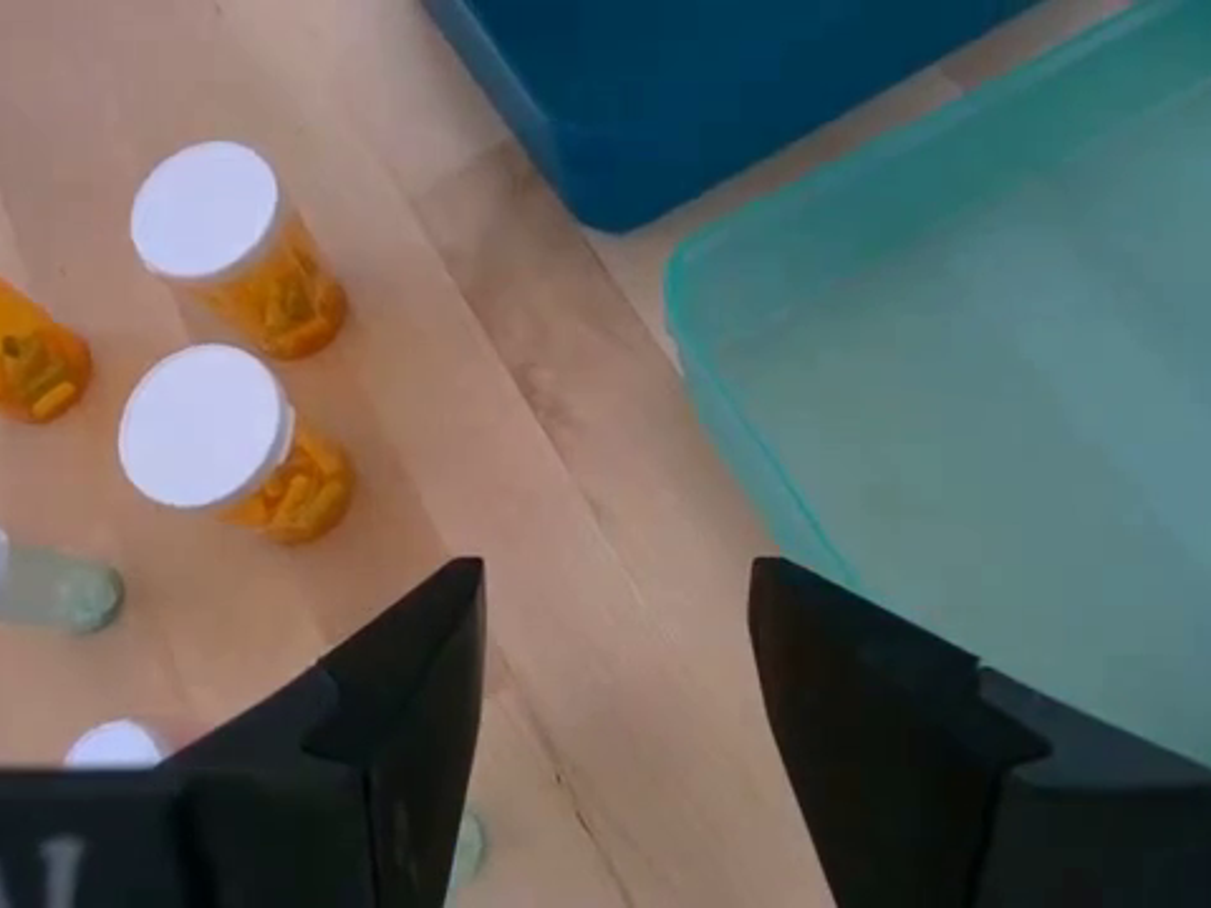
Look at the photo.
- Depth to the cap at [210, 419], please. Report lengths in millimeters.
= 202
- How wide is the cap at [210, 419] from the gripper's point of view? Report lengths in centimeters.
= 4.3
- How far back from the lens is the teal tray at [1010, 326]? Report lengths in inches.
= 9.9
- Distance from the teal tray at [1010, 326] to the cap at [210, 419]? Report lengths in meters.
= 0.235
